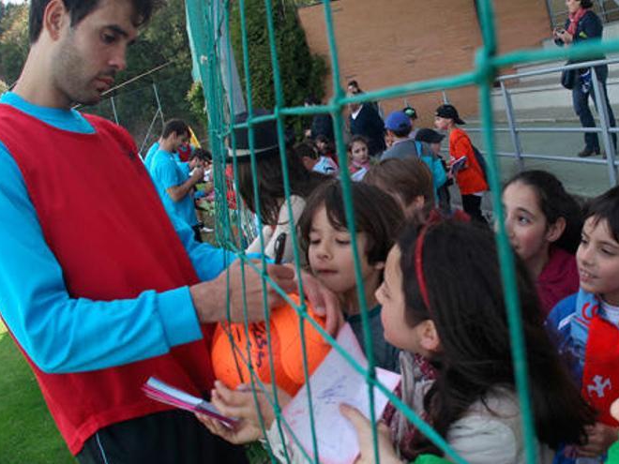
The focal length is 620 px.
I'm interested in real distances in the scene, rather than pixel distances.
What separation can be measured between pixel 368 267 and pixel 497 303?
56 cm

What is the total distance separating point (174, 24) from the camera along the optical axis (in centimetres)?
2197

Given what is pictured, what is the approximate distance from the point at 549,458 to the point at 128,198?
99cm

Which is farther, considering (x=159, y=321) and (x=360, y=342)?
(x=360, y=342)

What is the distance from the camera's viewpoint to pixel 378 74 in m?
12.9

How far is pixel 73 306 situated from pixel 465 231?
0.70m

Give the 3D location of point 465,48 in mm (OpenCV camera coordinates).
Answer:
(3182, -3744, 12612)

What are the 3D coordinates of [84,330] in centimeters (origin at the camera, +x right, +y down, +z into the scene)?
(-40, 17, 111)

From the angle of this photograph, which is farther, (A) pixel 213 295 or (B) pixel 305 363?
(A) pixel 213 295

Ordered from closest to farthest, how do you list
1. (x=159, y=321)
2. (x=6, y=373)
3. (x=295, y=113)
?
(x=295, y=113) < (x=159, y=321) < (x=6, y=373)

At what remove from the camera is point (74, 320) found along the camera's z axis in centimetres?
111

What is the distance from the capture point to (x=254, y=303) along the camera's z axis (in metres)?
1.23

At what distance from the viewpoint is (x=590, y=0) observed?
4.76m

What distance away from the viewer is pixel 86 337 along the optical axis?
112cm

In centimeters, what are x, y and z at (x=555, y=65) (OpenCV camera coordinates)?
(279, -189, 697)

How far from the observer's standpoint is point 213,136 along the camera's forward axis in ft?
7.87

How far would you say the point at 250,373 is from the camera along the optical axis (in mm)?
1183

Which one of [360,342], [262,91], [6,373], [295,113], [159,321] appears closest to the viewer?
[295,113]

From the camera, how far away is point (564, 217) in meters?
2.02

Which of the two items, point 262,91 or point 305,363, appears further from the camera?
point 262,91

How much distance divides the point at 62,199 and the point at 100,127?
12.9 inches

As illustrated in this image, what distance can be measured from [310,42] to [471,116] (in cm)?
412

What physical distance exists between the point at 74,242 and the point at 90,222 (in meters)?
0.05
